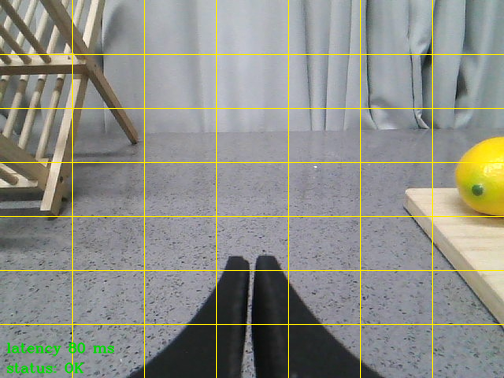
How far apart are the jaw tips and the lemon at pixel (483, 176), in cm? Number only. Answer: 26.0
